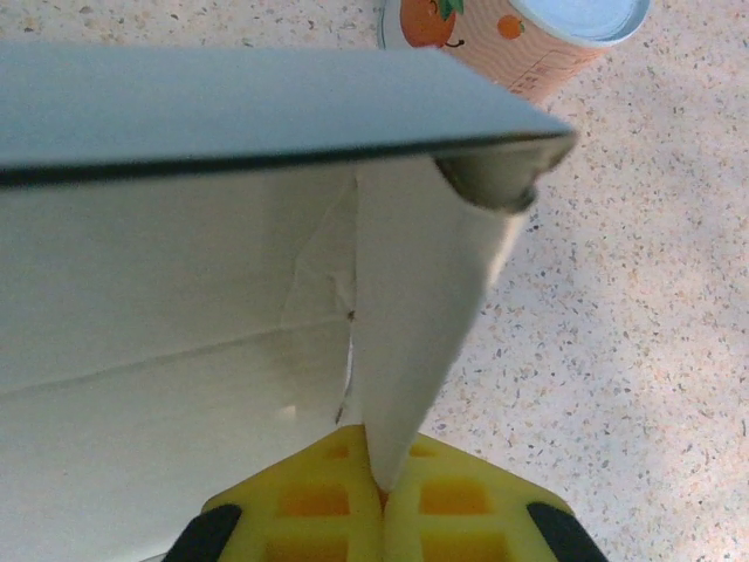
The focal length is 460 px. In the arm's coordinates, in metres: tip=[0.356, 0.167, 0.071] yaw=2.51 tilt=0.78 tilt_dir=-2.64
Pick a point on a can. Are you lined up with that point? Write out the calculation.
Can: at (529, 46)
Spot straight below the gripper: (309, 433)
Error right in the picture ≈ 0.051 m
Error up in the picture ≈ 0.115 m
Picture right, in the arm's axes = (cos(yaw), sin(yaw)) = (cos(2.51), sin(2.51)) = (-0.807, 0.590)
Picture up, in the arm's axes = (-sin(yaw), cos(yaw)) = (-0.590, -0.807)
Move = error right × picture right + error up × picture up = 0.051 × (-0.807, 0.590) + 0.115 × (-0.590, -0.807) = (-0.109, -0.063) m
New position = tip + move = (0.356, 0.167) + (-0.109, -0.063) = (0.247, 0.104) m
Length of the move = √((-0.109)² + (-0.063)²) = 0.126 m
Lined up (within 0.02 m)? 0.126 ≥ 0.02, so no
